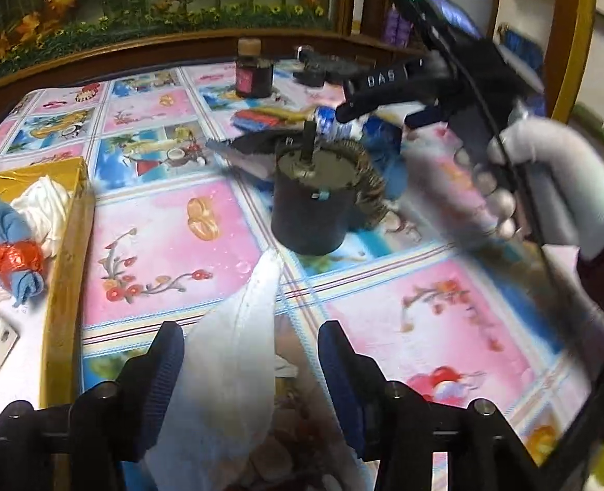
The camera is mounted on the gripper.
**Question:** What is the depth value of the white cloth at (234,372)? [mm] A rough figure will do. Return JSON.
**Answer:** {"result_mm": 142}

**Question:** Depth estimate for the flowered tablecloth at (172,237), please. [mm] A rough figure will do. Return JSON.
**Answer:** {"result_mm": 220}

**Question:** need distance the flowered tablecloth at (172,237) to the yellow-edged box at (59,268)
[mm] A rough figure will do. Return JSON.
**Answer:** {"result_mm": 93}

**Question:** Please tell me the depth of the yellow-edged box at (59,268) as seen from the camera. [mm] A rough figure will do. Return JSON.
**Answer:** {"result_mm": 137}

